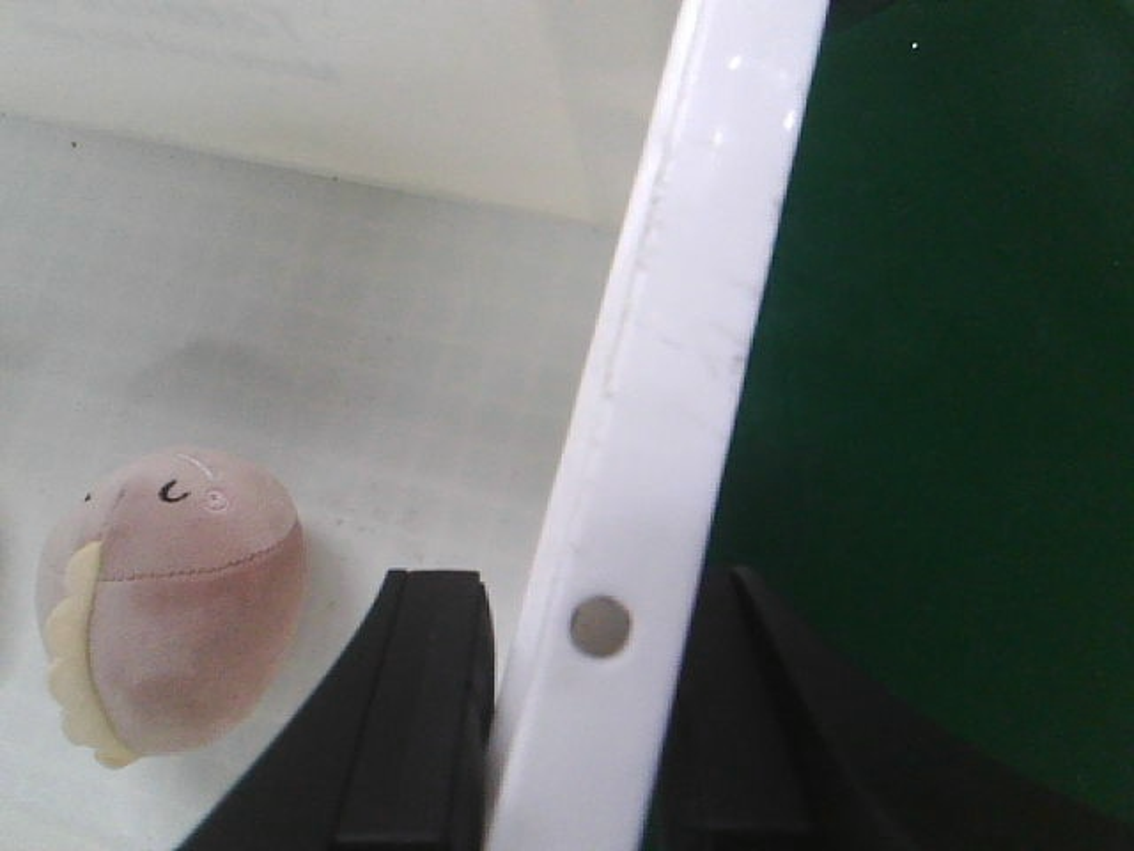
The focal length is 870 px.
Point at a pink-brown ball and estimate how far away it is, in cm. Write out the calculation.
Position in the image: (167, 605)
Opposite edges: (138, 461), (208, 741)
Apparent span = sqrt((208 - 138)**2 + (741 - 461)**2) = 289 px
Actual span ~ 8.5 cm
Depth = focal length * actual span / apparent span = 870 * 8.5 / 289 = 25.6 cm
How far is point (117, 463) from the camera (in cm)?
33.4
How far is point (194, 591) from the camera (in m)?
0.25
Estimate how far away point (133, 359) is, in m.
0.35
